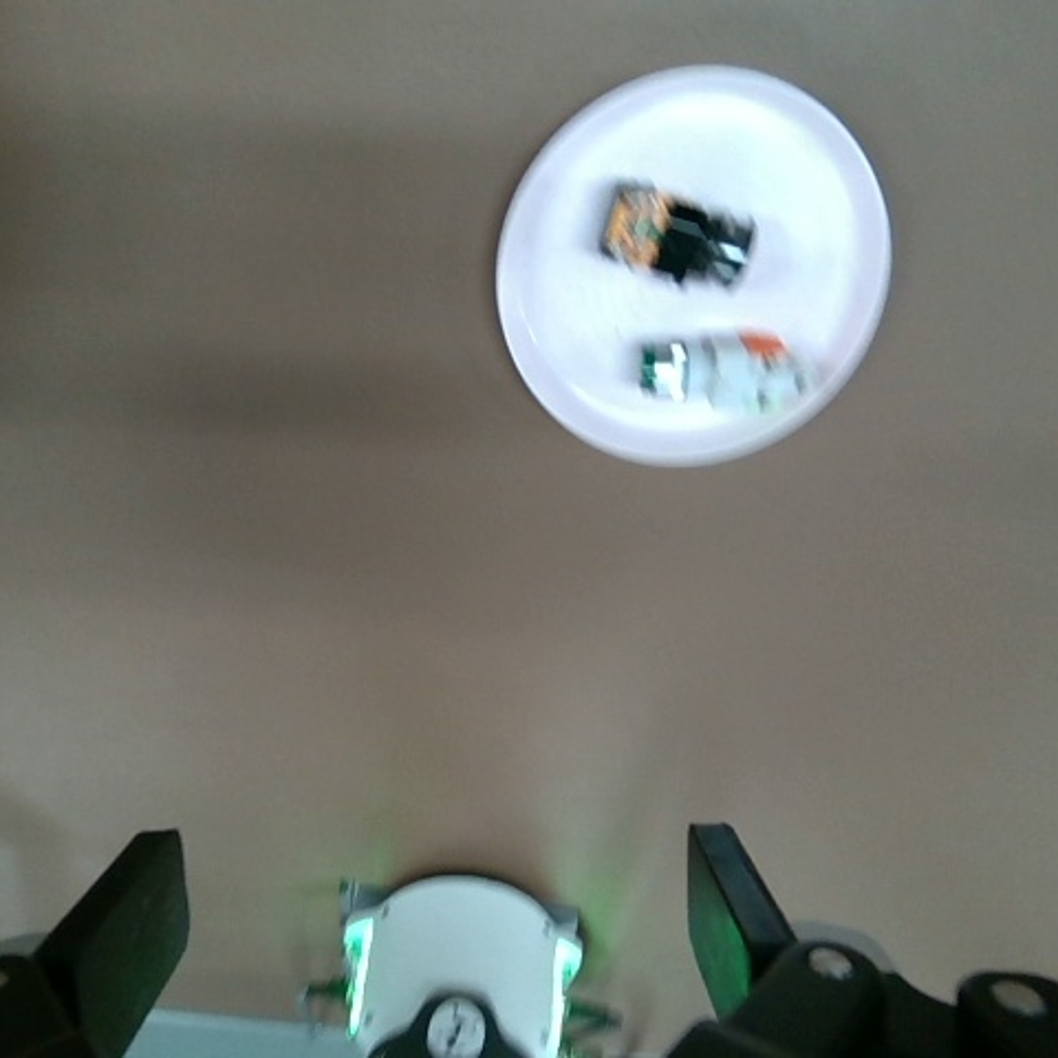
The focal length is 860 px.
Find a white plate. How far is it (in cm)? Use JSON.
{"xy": [730, 137], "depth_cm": 38.3}
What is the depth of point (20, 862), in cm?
66.5
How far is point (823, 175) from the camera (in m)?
0.388
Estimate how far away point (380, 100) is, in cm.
38.9
